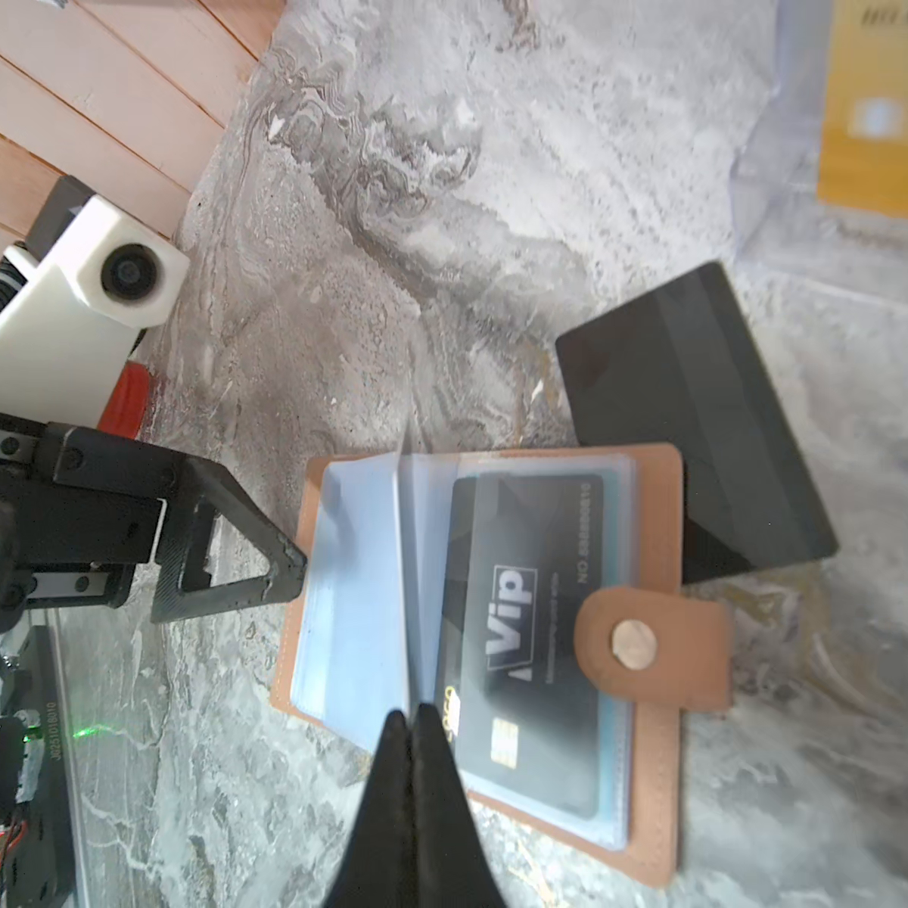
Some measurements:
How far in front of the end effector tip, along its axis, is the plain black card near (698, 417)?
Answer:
roughly 7.3 centimetres
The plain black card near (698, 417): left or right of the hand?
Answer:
right
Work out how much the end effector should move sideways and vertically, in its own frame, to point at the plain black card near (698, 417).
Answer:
8.6 centimetres right, 2.8 centimetres up
